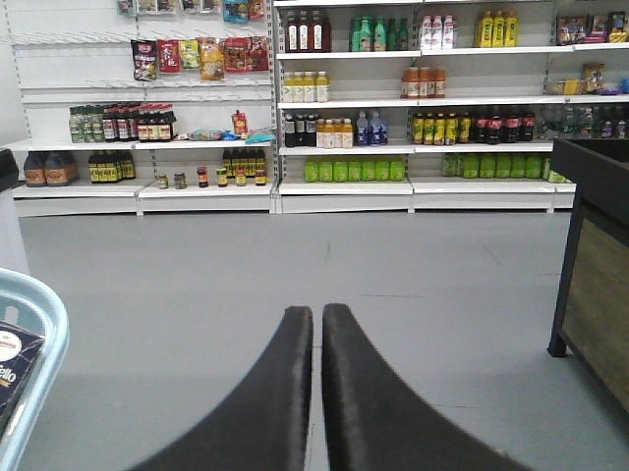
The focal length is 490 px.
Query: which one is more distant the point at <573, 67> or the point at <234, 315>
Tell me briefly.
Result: The point at <573, 67> is the farther one.
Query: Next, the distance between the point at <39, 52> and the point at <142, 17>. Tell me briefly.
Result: 79 cm
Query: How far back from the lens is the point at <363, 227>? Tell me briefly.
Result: About 300 cm from the camera.
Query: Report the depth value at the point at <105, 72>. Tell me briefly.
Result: Estimated at 342 cm.
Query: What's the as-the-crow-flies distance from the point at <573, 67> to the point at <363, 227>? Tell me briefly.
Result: Roughly 177 cm.
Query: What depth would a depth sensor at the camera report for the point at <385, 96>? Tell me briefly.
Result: Depth: 336 cm.
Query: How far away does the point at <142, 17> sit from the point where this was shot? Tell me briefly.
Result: The camera is 328 cm from the point at <142, 17>.
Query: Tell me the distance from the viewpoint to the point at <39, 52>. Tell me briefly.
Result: The point at <39, 52> sits about 340 cm away.
